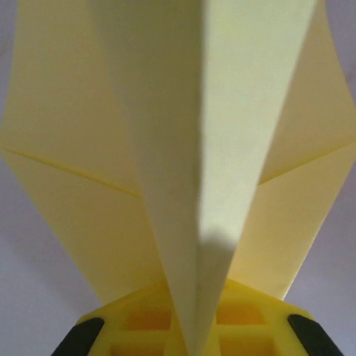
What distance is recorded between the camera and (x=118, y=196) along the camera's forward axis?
9.7cm

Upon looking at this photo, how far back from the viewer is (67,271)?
115mm

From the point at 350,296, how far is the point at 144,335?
4.09 inches

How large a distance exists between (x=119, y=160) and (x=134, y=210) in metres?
0.02

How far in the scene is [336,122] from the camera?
0.342ft

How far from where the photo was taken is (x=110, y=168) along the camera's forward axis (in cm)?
9.7

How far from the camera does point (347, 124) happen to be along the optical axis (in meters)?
0.10

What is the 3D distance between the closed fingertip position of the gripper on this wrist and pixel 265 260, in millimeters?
25

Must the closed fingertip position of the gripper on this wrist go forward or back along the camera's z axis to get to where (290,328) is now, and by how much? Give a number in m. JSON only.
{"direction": "back", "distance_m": 0.036}

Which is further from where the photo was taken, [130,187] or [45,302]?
[45,302]

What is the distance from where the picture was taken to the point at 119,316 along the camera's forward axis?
0.214 feet

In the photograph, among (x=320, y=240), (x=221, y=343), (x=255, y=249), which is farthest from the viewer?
(x=320, y=240)

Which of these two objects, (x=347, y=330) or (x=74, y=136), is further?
(x=347, y=330)

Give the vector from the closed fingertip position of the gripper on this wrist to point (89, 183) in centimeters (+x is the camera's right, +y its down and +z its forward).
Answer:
(-3.5, -3.3, 0.4)

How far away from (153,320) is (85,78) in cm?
7.6

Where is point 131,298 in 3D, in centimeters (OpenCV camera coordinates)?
(-1.2, 3.0, 7.3)

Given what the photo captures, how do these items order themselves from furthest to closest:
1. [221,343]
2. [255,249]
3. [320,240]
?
[320,240], [255,249], [221,343]

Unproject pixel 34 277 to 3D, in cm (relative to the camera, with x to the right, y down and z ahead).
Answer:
(-5.6, 3.9, 11.5)

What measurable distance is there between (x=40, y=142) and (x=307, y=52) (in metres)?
0.10

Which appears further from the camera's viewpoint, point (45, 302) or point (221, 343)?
point (45, 302)

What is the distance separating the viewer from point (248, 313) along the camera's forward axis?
0.229ft

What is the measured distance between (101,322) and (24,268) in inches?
2.67

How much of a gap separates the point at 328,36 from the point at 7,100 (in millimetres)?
114

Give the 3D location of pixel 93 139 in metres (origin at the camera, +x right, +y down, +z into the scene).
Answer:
(-0.028, -0.013, 0.098)

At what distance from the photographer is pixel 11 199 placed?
0.11 metres

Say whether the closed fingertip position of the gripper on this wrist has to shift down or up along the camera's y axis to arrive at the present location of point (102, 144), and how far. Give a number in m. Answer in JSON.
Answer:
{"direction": "up", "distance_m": 0.046}

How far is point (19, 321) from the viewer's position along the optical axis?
11.9 centimetres
